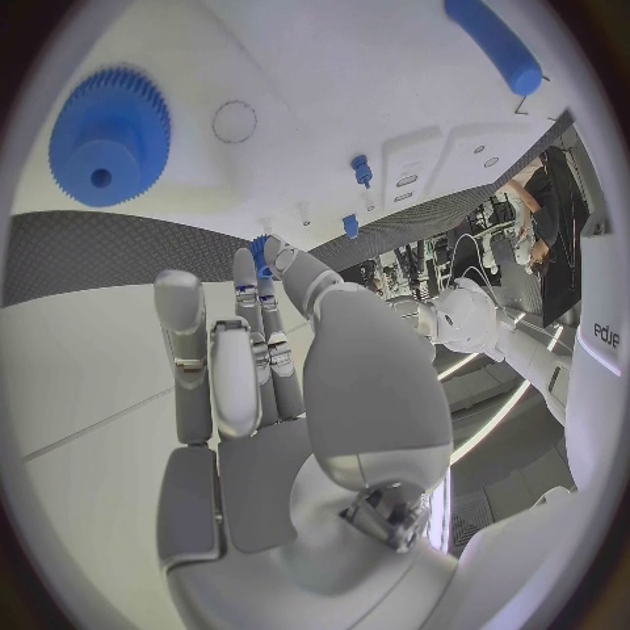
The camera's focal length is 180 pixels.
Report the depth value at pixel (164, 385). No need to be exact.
Approximately 0.81 meters.

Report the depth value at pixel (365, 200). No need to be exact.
Approximately 0.19 meters.

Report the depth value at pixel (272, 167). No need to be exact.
Approximately 0.11 meters.

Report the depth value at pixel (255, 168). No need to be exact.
Approximately 0.10 meters.

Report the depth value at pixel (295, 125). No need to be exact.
Approximately 0.08 meters.

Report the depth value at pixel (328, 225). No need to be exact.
Approximately 0.24 meters.

